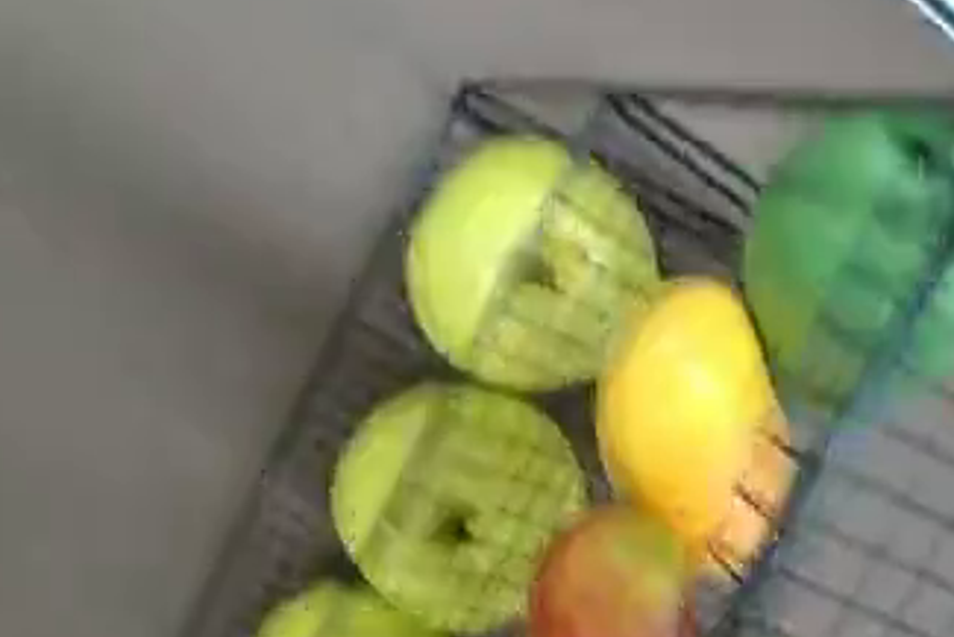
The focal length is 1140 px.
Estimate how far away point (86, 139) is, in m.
0.55
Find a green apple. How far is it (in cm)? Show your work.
Position in the image: (532, 268)
Opposite edges: (458, 367), (593, 165)
Apparent span = sqrt((593 - 458)**2 + (367 - 165)**2) = 243 px
Physical span ~ 10.4 cm
Depth = focal length * physical span / apparent span = 1140 * 10.4 / 243 = 48.8 cm
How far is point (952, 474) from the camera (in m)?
0.61
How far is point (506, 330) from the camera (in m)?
0.48
